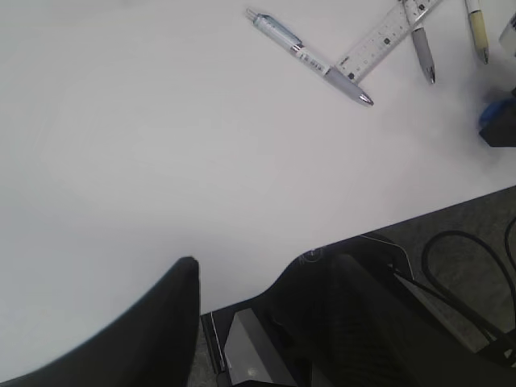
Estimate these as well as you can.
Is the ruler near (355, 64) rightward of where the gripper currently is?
yes

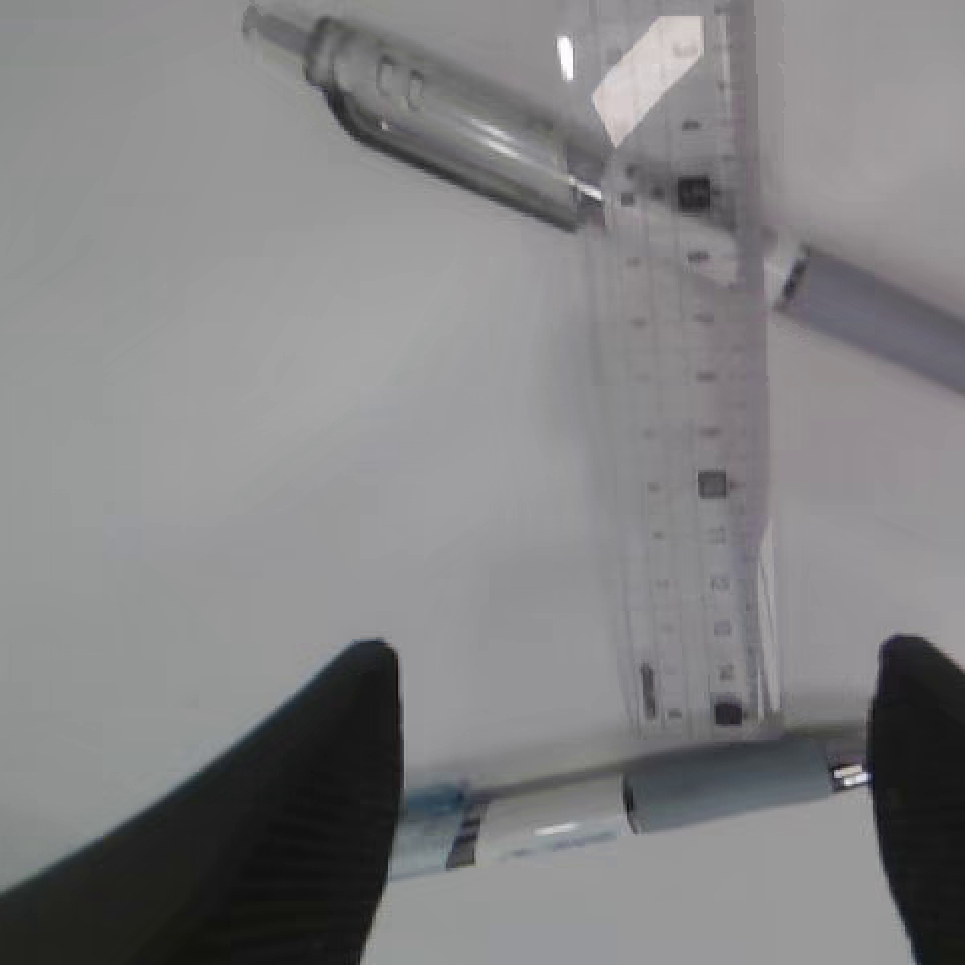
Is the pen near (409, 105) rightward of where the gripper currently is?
no

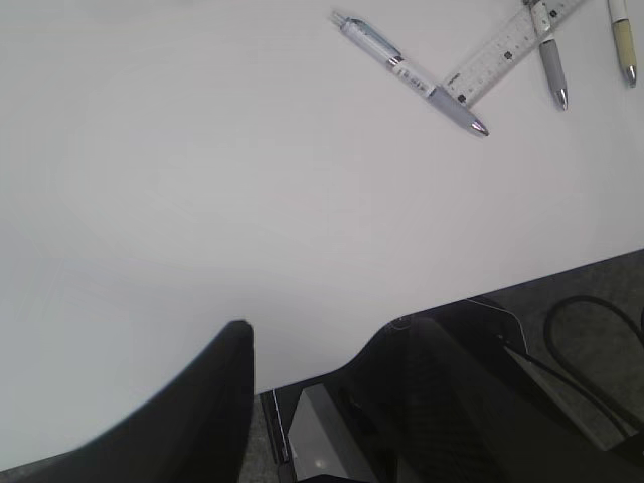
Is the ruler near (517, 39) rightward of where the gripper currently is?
yes

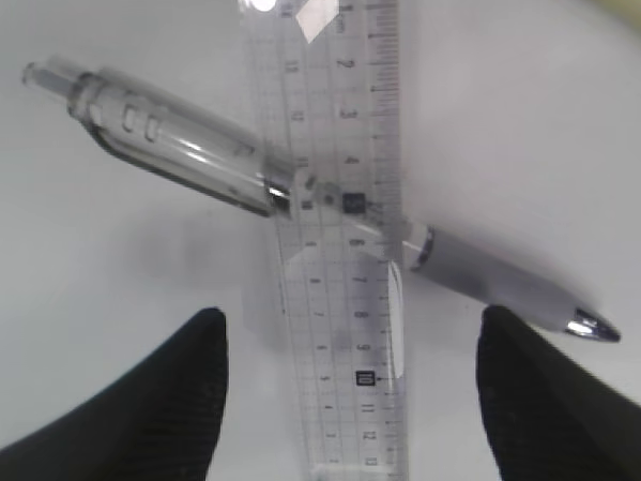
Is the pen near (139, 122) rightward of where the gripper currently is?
no

